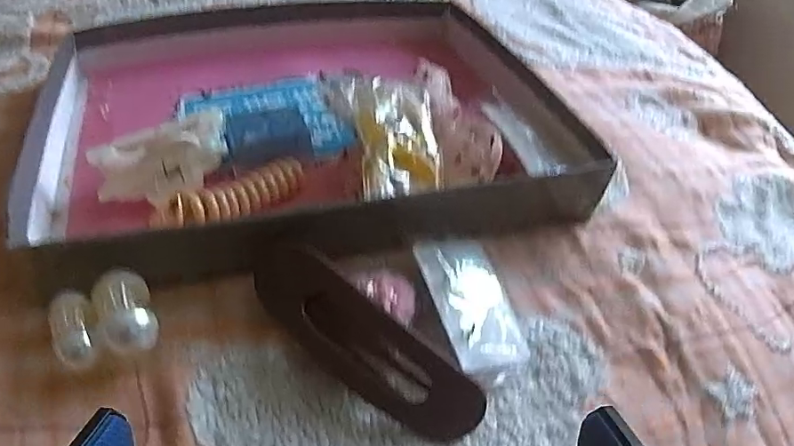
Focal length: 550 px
Input: Point to the shallow tray.
Output: (566, 201)
Input: Give the pixel coordinates of the dark brown hair clip.
Output: (366, 353)
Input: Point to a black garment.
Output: Black garment not found
